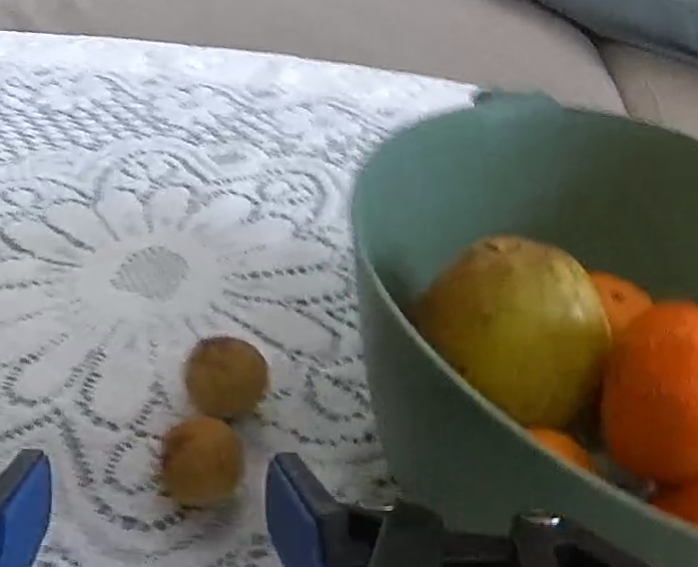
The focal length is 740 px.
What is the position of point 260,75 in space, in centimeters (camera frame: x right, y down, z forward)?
(-5.5, -13.8, 48.2)

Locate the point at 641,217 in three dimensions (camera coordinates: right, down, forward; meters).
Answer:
(0.115, -0.025, 0.276)

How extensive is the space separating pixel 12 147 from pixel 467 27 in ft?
1.390

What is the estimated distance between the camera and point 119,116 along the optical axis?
1.347 feet

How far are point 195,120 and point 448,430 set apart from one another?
314 mm

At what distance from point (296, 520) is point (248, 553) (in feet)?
0.302

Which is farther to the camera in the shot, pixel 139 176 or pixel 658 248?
pixel 139 176

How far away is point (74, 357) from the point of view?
0.243 meters

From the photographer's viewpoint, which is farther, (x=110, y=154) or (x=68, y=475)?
(x=110, y=154)

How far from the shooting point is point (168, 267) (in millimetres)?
293

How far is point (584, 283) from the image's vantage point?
0.207 meters

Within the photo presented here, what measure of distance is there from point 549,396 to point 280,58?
381 millimetres

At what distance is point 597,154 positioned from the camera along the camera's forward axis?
0.890ft

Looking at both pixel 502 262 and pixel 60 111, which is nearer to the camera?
pixel 502 262

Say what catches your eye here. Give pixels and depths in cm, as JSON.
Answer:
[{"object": "green colander bowl", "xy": [462, 408], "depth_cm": 13.9}]

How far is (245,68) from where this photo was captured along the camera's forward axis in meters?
0.494

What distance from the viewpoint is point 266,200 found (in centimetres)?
34.8

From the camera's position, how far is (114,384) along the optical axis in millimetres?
237
